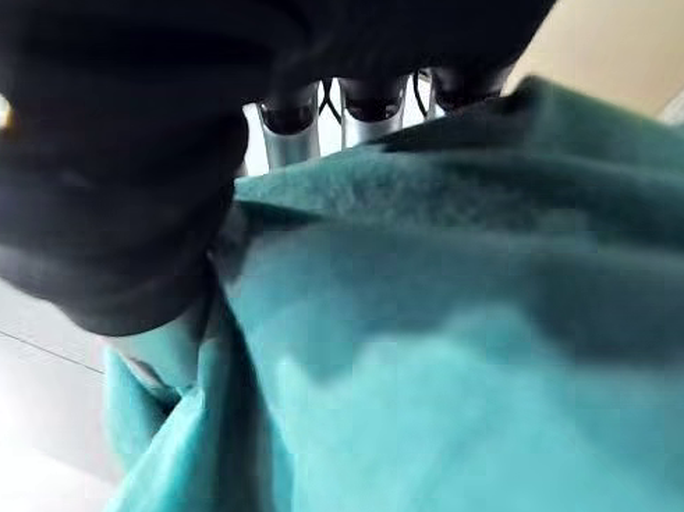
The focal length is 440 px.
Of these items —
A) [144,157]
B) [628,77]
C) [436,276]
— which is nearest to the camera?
[144,157]

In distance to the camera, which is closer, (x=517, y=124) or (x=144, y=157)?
(x=144, y=157)

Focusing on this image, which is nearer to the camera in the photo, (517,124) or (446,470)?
(446,470)

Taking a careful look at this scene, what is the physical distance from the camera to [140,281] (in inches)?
3.10

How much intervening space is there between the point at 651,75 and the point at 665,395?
64.0 cm

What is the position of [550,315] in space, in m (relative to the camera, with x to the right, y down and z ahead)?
(0.035, 0.010, 0.080)

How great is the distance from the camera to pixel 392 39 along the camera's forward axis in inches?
3.08

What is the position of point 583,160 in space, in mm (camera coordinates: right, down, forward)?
(48, -19, 96)

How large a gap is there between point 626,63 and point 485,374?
64.0 centimetres

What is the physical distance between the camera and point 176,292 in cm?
8.6

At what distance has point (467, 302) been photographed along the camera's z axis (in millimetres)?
83

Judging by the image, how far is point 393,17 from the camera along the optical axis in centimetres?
7.3

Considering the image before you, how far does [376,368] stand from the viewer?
0.270 feet

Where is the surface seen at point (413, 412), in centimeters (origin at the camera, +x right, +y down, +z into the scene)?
(1.2, 2.7, 7.8)

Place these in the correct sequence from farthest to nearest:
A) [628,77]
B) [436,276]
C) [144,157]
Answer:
[628,77], [436,276], [144,157]

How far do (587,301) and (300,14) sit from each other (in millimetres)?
65

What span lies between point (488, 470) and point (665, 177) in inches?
2.52

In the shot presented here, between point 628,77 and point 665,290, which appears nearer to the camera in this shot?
point 665,290

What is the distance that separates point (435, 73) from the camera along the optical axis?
11.7cm

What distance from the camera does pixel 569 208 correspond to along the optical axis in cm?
9.2

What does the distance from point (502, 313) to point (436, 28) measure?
0.165 feet

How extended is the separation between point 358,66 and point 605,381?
6.7 cm

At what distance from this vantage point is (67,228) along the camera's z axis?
63 millimetres
